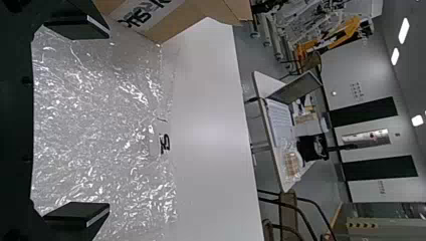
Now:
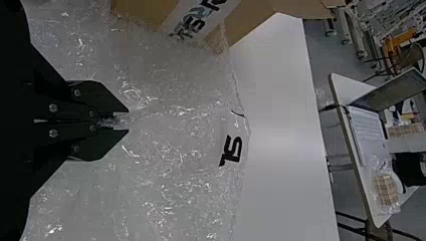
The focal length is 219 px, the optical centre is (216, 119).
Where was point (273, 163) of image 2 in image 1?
[211, 138]
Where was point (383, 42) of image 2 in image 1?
[294, 47]
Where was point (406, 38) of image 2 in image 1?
[310, 46]
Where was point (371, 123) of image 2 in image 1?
[283, 112]
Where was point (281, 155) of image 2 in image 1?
[217, 132]
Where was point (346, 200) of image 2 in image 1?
[265, 180]
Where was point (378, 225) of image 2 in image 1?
[285, 190]
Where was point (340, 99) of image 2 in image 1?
[260, 93]
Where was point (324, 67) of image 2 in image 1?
[249, 65]
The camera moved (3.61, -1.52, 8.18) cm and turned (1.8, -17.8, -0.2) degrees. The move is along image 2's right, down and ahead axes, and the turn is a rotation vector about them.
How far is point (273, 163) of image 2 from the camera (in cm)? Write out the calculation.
Match in image 1: (211, 138)
Lens distortion: small
With the camera's turn undone = (211, 138) rotated by (-1.8, 17.8, 0.2) degrees = (281, 146)
Disparity in y = 146 - 163 = -17 px
Pixels from centre = 146 - 119 = 27 px
Depth = (focal length × move down - pixels from centre × move ahead) / disparity = (219 × (-1.52) - 27 × 8.18) / (-17) = (-332.88 - 220.86) / (-17) = -553.74 / (-17) = 32.6 cm
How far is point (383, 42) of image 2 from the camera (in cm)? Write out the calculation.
Match in image 1: (294, 47)
Lens distortion: small
With the camera's turn undone = (294, 47) rotated by (-1.8, 17.8, 0.2) degrees = (382, 43)
Disparity in x = 382 - 383 = -1 px, too small to triangulate
Depth by eye ≈ 499.3 cm
